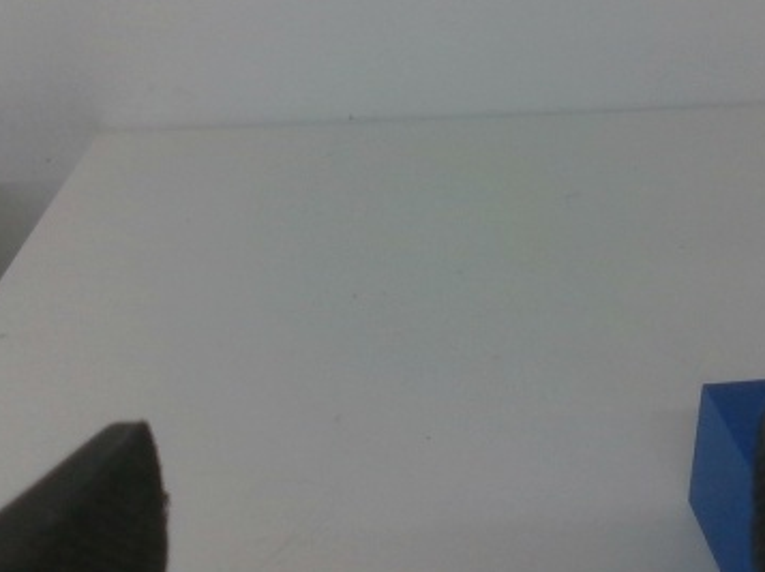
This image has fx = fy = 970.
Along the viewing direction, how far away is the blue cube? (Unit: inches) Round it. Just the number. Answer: 12
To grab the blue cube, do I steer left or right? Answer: right
